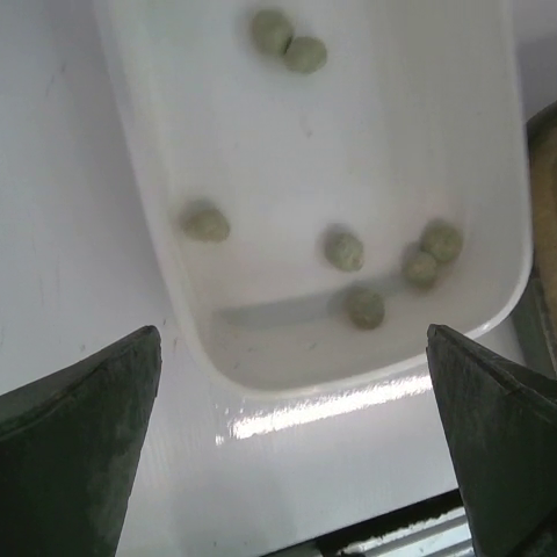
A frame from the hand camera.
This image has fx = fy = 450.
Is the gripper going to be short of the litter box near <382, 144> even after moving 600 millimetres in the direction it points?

No.

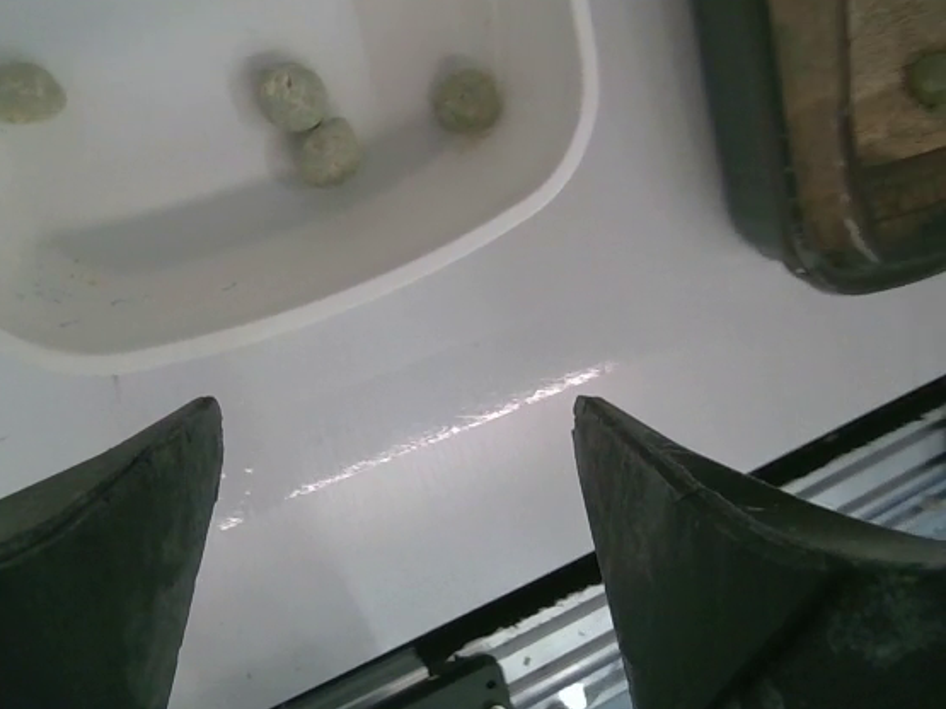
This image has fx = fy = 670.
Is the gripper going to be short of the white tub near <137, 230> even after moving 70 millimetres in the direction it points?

Yes.

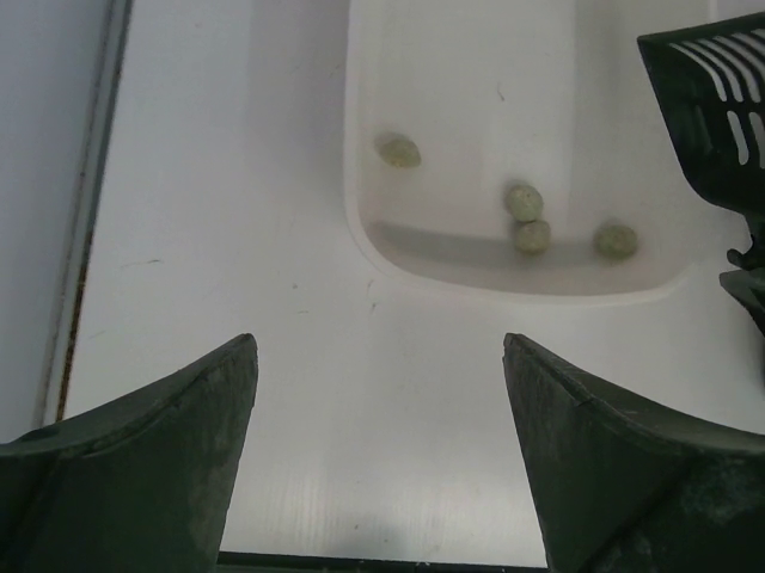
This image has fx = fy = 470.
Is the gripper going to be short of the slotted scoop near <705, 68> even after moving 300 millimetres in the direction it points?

No.

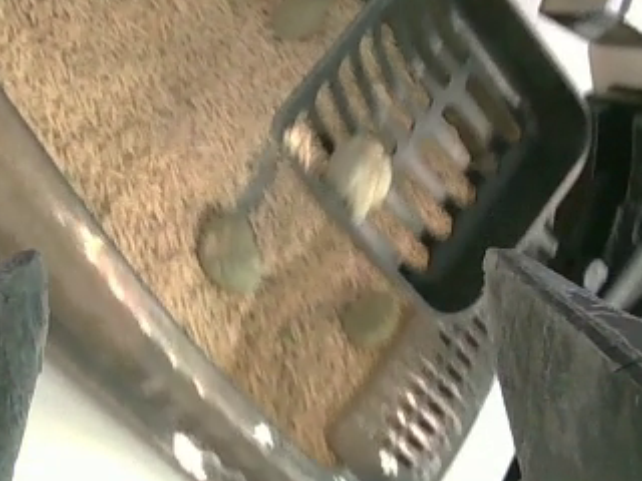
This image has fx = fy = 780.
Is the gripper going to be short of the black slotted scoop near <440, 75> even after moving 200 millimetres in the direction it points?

No.

